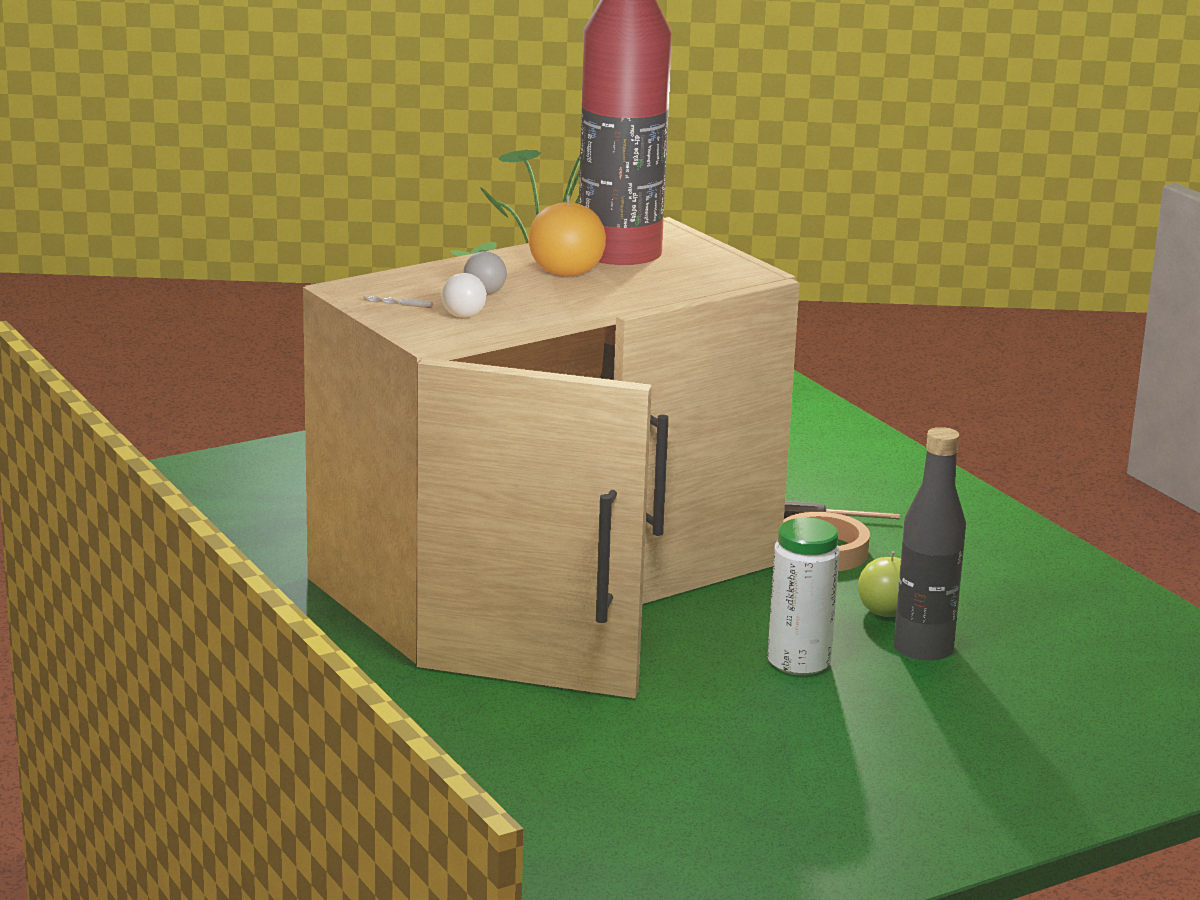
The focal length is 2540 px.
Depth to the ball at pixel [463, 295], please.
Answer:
2.41 m
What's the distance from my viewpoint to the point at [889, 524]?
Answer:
2.80 m
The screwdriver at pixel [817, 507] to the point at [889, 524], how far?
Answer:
0.08 m
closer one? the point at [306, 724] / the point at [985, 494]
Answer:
The point at [306, 724]
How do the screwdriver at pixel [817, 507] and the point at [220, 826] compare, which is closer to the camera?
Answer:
The point at [220, 826]
